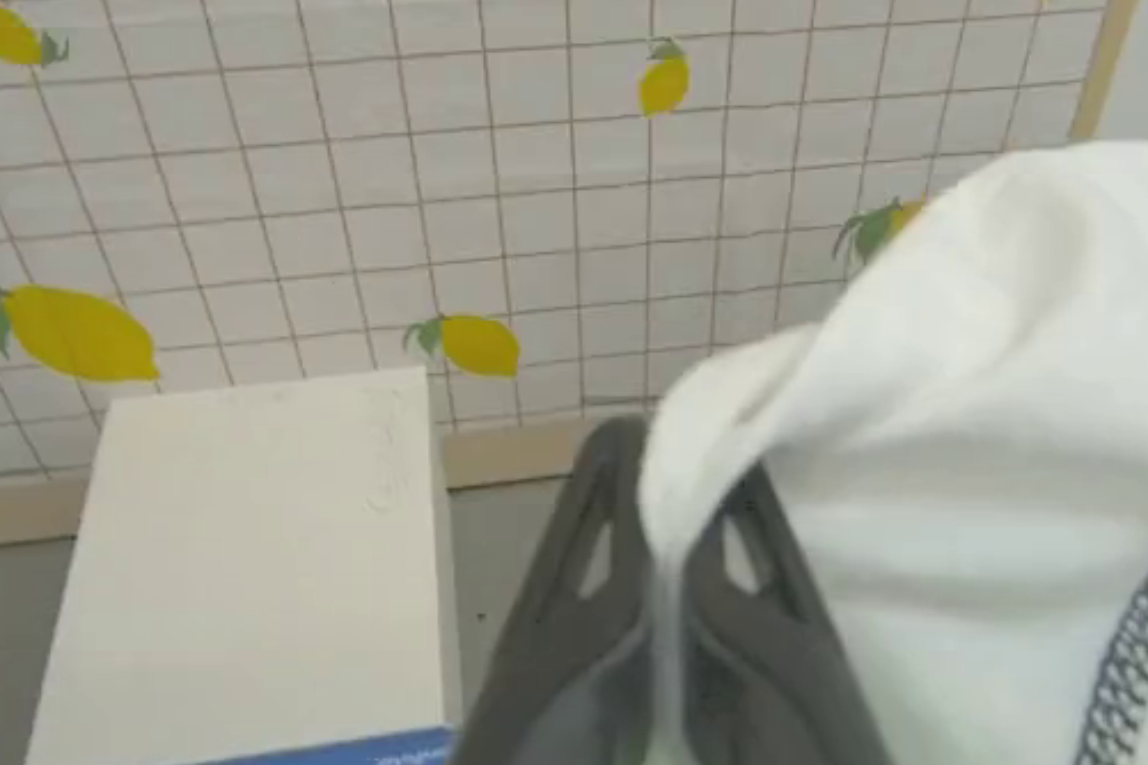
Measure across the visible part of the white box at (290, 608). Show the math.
Physical span ≈ 23.4 cm
Opposite edges: (54, 634), (452, 591)
Apparent span = √((452 - 54)² + (634 - 591)²) = 400 px
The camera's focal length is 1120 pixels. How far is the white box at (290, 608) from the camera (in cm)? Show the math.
Depth = focal length × physical span / apparent span = 1120 × 23.4 / 400 = 65.5 cm
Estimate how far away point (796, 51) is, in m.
0.690
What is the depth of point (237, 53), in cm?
62.8
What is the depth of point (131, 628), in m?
0.655
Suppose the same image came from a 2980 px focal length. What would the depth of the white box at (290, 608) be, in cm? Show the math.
Depth = focal length × physical span / apparent span = 2980 × 23.4 / 400 = 174.3 cm
